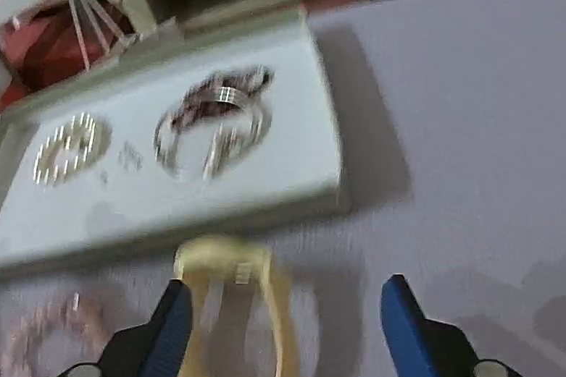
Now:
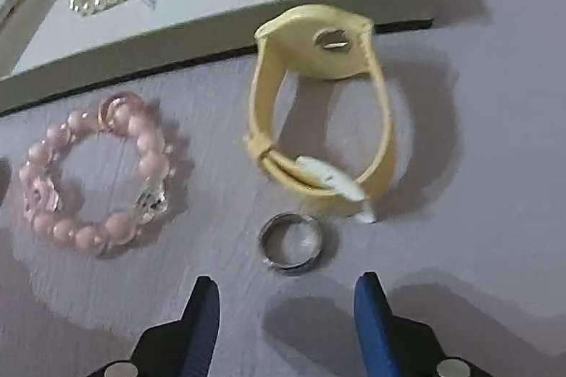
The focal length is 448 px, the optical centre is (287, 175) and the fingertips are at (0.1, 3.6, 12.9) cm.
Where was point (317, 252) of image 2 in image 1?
out of view
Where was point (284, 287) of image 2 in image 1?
out of view
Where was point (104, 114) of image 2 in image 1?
[66, 313]
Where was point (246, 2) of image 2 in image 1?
[181, 192]
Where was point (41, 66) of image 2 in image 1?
[7, 256]
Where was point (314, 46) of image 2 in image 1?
[226, 276]
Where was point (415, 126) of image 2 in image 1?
[323, 338]
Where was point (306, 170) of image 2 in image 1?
out of view
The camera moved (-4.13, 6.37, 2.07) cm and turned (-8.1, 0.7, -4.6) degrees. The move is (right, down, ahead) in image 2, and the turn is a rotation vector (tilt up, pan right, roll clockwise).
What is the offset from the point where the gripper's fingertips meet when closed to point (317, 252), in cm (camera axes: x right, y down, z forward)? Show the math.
Same point in image 1: out of view, so can't triangulate
Depth ≈ 14.5 cm
Right of the camera = (x - centre x) * depth / focal length = (317 - 287) * 14.5 / 448 = 1.0 cm
Down from the camera = (y - centre y) * depth / focal length = (252 - 175) * 14.5 / 448 = 2.5 cm
From the fingertips = (right, down, depth) - fingertips = (1.0, 2.5, 14.5) - (0.1, 3.6, 12.9) = (0.9, -1.1, 1.6) cm
If I closed now, would that point be between the fingertips? no
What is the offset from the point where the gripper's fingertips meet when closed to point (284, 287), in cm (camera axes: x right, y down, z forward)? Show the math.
Same point in image 1: out of view, so can't triangulate
Depth ≈ 14.3 cm
Right of the camera = (x - centre x) * depth / focal length = (284 - 287) * 14.3 / 448 = -0.1 cm
Down from the camera = (y - centre y) * depth / focal length = (287 - 175) * 14.3 / 448 = 3.6 cm
From the fingertips = (right, down, depth) - fingertips = (-0.1, 3.6, 14.3) - (0.1, 3.6, 12.9) = (-0.2, 0.0, 1.4) cm
If I closed now, would that point be between the fingertips? maybe
